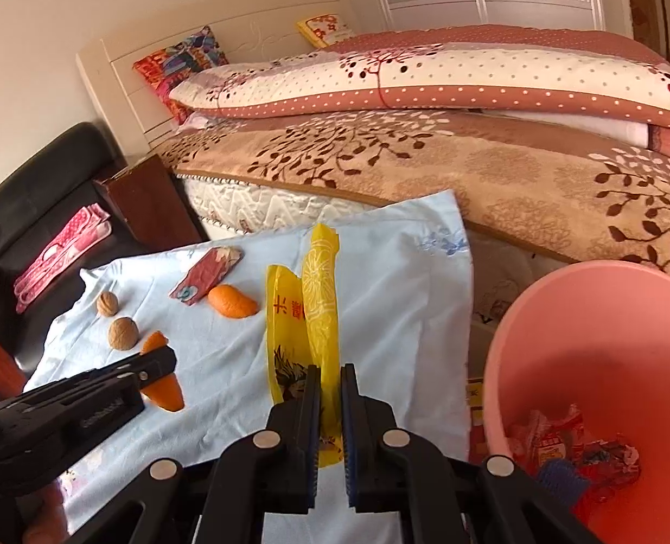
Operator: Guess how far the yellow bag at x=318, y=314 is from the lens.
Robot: about 0.121 m
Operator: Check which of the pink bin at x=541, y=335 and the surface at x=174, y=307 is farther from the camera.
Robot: the surface at x=174, y=307
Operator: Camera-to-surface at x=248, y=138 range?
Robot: about 0.761 m
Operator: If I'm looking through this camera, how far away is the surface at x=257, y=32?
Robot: about 1.412 m
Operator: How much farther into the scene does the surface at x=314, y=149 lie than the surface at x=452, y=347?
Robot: about 0.332 m
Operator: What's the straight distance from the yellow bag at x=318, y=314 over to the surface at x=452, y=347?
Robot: about 0.148 m
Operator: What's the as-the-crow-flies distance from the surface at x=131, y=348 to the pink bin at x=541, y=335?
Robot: about 0.397 m
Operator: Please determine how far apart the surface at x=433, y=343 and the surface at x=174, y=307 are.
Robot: about 0.277 m
